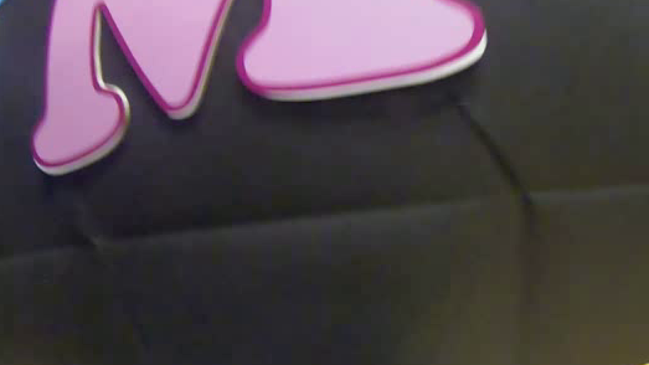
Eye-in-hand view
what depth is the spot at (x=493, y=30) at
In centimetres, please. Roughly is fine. Somewhere near 22 cm.
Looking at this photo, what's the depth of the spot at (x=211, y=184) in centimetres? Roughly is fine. I'd say 26 cm.
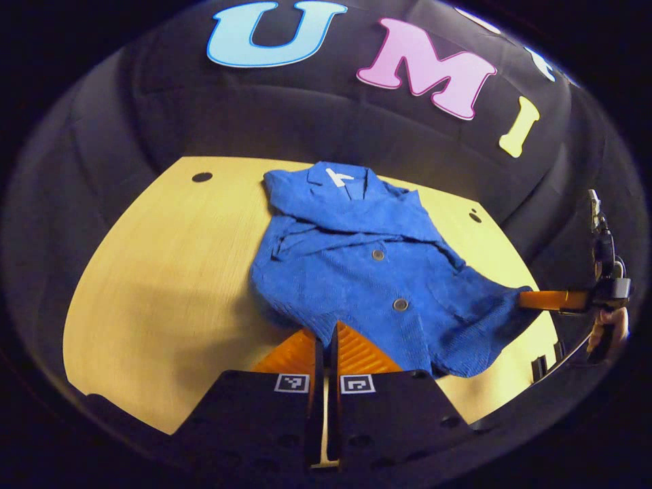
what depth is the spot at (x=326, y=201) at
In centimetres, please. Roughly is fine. Somewhere near 47 cm.
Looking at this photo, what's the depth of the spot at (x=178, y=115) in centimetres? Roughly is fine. I'd say 40 cm.
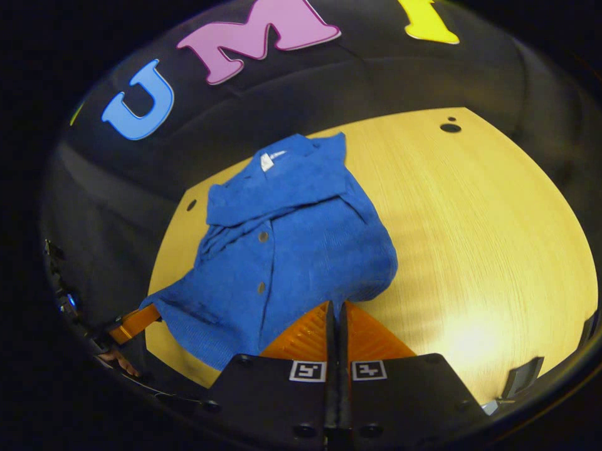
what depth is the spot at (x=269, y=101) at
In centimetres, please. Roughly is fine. Somewhere near 43 cm.
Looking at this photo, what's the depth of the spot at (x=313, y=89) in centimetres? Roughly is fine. I'd say 40 cm.
